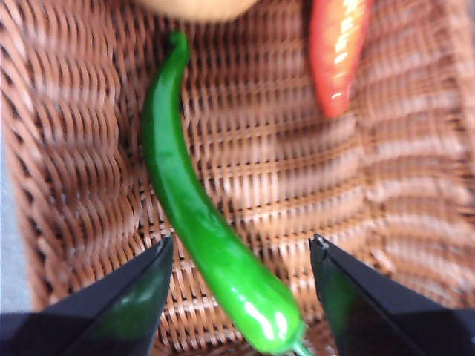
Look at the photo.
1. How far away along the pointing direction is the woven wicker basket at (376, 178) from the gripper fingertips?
Around 8.1 cm to go.
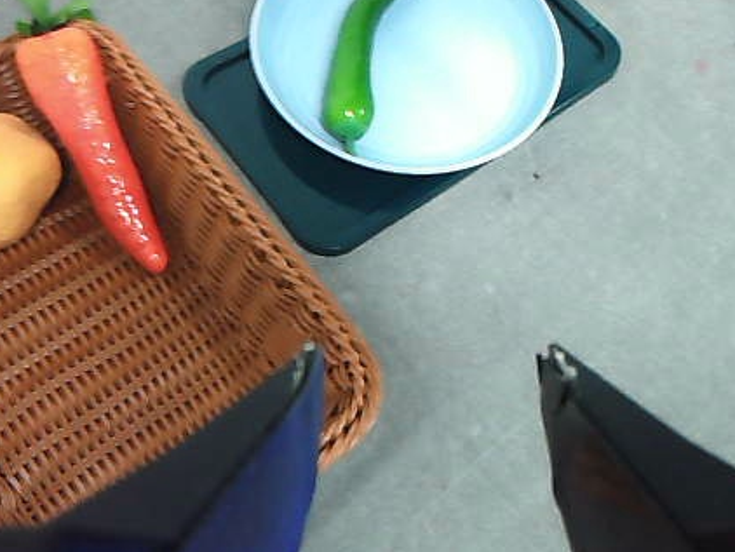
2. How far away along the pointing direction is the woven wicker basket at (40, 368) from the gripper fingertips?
Around 24.8 cm to go.
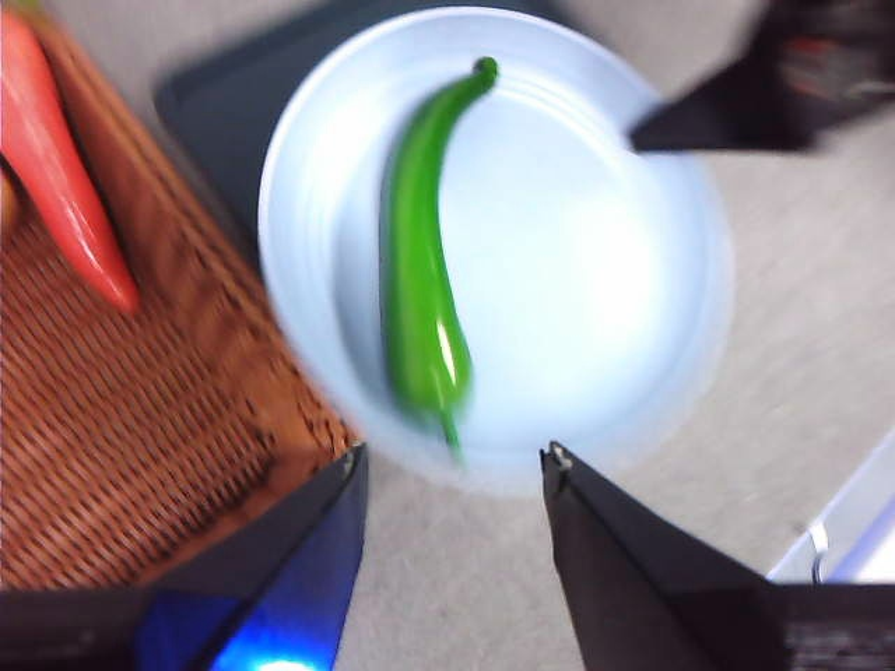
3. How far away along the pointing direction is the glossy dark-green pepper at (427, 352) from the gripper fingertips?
Around 11.4 cm to go.
